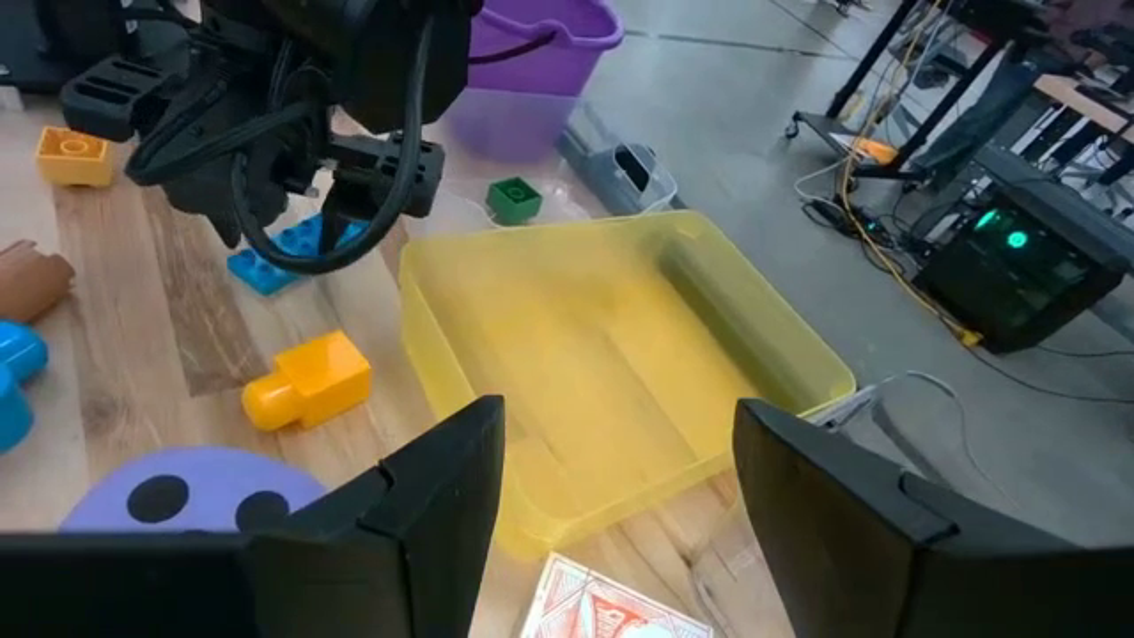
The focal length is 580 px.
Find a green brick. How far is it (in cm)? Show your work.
Pixel: (514, 201)
Edges: (486, 202), (541, 202)
Size in the image = 541 − 486 = 55 px
Actual size ≈ 4.6 cm
Depth = focal length × actual size / size in the image = 580 × 4.6 / 55 = 48.5 cm
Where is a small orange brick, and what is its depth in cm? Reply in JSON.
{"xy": [309, 383], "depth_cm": 29.0}
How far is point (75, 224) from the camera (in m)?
0.34
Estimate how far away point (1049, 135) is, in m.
2.38
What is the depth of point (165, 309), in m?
0.33
